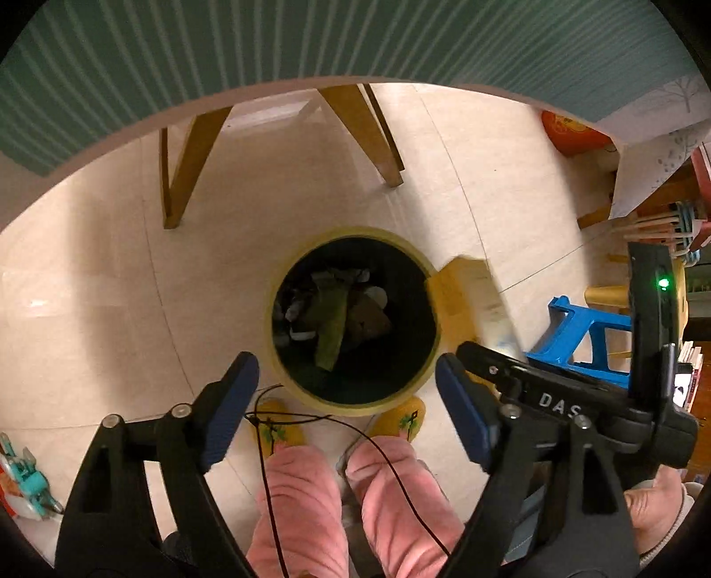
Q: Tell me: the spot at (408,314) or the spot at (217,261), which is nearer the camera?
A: spot at (408,314)
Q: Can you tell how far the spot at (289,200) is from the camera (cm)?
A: 57.4
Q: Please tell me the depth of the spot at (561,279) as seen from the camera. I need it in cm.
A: 70.3
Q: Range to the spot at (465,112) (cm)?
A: 66.3
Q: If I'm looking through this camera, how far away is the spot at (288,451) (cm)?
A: 48.7
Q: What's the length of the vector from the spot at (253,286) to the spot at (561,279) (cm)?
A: 91.2
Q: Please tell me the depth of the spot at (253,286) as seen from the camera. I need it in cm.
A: 55.8
